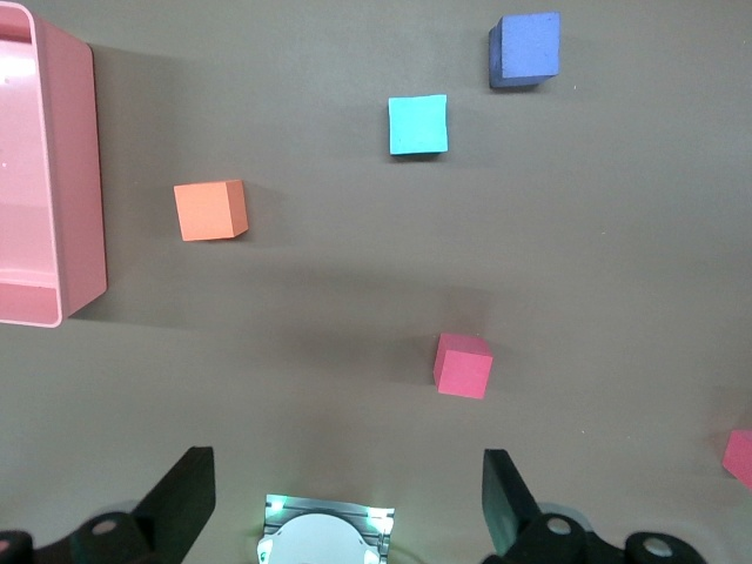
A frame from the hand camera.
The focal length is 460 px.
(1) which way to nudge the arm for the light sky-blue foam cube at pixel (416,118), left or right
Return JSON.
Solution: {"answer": "right"}
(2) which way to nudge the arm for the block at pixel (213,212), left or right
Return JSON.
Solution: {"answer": "left"}
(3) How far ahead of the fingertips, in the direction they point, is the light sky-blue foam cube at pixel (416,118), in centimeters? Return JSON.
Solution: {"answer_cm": 33.8}
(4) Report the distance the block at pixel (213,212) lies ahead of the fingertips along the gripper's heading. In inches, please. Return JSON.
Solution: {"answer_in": 14.0}
